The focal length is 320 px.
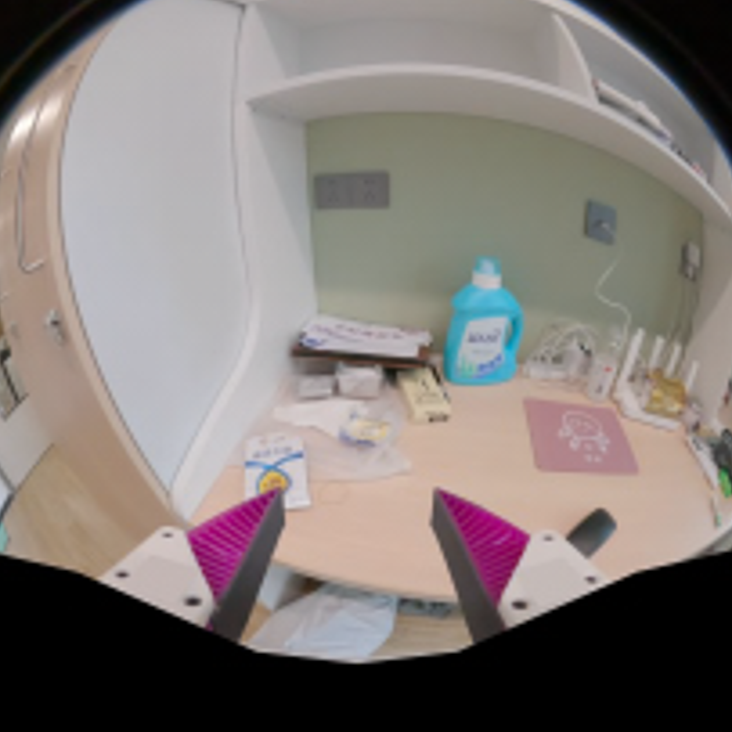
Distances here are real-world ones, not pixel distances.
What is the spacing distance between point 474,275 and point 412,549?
1.662ft

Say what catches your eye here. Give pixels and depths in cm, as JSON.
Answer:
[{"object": "light wooden desk", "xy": [441, 470], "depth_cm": 48.0}, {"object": "yellow box", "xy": [427, 398], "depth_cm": 59.6}, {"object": "blue detergent bottle", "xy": [488, 326], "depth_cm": 60.9}]

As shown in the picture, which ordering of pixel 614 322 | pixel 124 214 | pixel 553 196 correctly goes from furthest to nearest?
pixel 614 322 → pixel 553 196 → pixel 124 214

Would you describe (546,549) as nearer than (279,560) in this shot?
Yes

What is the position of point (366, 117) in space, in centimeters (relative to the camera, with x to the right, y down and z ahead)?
(0.5, -56.8, 54.8)

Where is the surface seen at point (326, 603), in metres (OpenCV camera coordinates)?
(-0.102, 0.635, 0.661)

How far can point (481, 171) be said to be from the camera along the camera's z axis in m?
0.559

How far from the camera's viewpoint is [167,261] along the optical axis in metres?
0.345

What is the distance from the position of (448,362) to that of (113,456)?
2.161 feet

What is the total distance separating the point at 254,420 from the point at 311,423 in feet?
0.377

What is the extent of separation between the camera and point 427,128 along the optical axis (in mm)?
536

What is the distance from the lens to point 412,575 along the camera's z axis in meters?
0.330

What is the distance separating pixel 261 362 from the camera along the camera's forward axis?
58.8 centimetres

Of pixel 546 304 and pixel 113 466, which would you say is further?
pixel 546 304

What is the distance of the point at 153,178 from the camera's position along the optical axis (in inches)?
10.81

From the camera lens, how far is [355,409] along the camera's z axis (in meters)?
0.579

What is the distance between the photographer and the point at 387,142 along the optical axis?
572 mm

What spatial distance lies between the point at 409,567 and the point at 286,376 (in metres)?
0.481
